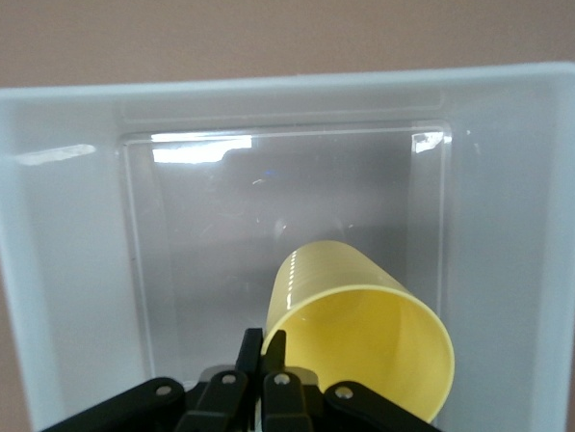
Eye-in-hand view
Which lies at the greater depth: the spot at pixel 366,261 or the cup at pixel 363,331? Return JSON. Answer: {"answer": "cup at pixel 363,331"}
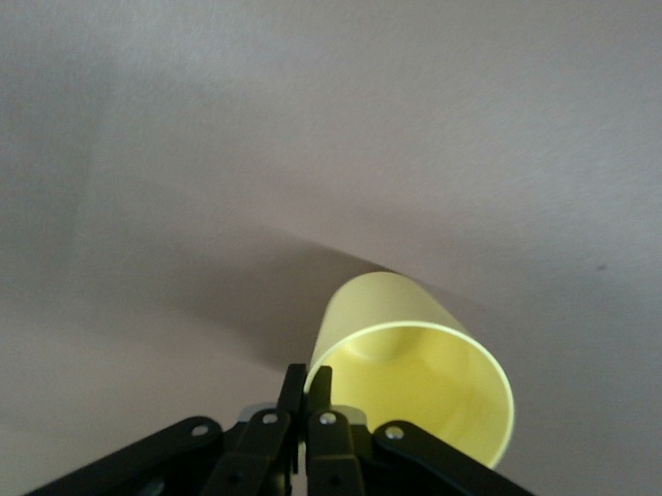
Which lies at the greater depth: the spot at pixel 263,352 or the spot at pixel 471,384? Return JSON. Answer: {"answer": "spot at pixel 263,352"}
